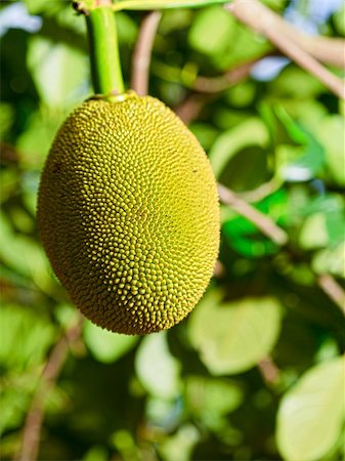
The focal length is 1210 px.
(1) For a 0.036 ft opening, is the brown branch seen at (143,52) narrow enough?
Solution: No.
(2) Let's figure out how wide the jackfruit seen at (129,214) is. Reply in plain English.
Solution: My estimate is 0.7 ft.
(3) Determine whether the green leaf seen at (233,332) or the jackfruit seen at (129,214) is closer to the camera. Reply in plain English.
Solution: Should be the jackfruit.
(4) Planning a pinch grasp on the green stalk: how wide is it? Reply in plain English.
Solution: 0.1 ft or so.
